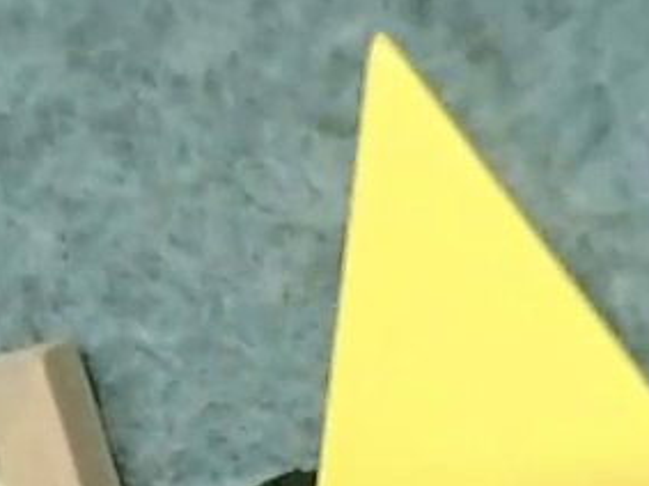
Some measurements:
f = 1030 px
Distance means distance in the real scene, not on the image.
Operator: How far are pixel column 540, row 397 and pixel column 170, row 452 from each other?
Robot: About 4.8 cm.
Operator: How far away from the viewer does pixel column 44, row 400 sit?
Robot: About 12.1 cm.
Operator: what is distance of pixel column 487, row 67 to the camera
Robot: About 11.3 cm.
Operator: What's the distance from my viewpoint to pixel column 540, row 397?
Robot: About 10.5 cm.
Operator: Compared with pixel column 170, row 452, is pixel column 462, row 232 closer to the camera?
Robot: Yes.
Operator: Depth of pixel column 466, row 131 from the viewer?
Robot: About 11.5 cm.
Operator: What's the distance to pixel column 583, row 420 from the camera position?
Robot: About 10.4 cm.
